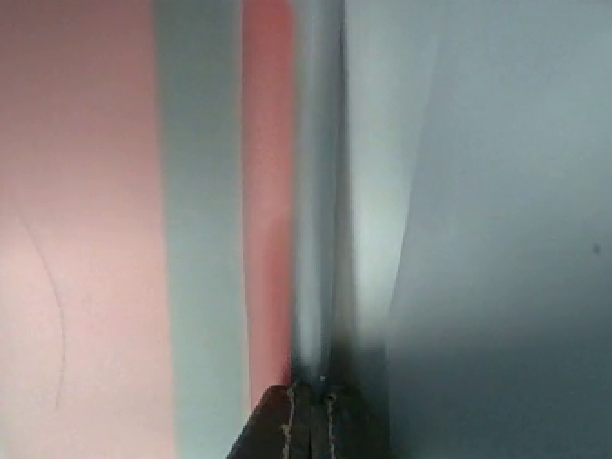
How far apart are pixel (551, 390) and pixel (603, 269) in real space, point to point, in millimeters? 15 mm.
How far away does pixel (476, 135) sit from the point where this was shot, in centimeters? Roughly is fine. 7 cm.
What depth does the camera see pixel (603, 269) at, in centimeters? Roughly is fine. 7 cm.
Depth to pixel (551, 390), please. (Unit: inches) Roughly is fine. 3 in.
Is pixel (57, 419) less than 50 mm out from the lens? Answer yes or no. No.
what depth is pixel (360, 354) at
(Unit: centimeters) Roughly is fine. 9 cm.
